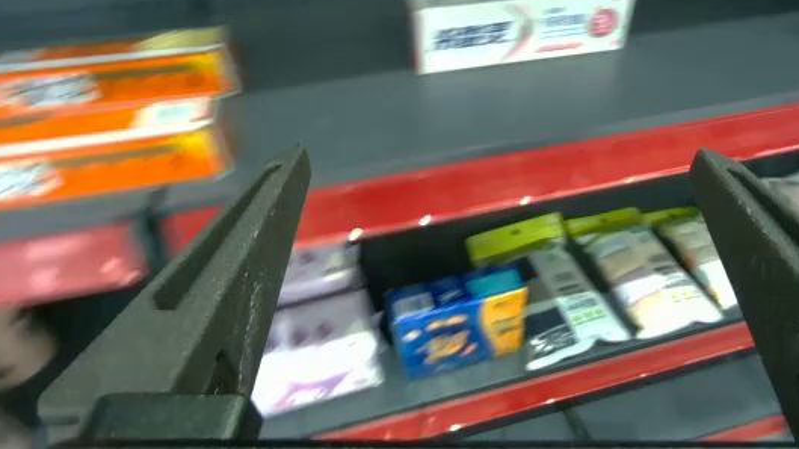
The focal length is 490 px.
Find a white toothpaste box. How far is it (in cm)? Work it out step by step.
Position in the image: (546, 17)
Edges: (412, 32), (633, 4)
Apparent size = sqrt((633 - 412)^2 + (32 - 4)^2) = 223 px
Physical size: about 19.9 cm
Distance = focal length * physical size / apparent size = 490 * 19.9 / 223 = 43.7 cm
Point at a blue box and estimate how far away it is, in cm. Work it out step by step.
Position in the image: (455, 315)
Edges: (392, 336), (525, 306)
Apparent size = sqrt((525 - 392)^2 + (336 - 306)^2) = 136 px
Physical size: about 16.6 cm
Distance = focal length * physical size / apparent size = 490 * 16.6 / 136 = 59.8 cm
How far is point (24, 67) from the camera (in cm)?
36.8
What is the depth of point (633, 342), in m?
0.681
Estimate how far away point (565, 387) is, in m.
0.676
